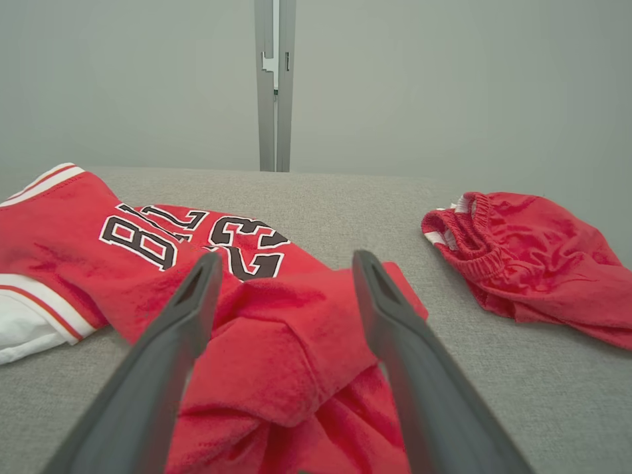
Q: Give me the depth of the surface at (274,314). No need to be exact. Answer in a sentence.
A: Its depth is about 16 centimetres.
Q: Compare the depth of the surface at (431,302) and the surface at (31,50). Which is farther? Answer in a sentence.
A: That would be the surface at (31,50).
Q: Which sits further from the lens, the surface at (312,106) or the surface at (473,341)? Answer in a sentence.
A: My answer is the surface at (312,106).
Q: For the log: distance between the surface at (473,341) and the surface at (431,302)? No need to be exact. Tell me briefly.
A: Around 4 centimetres.
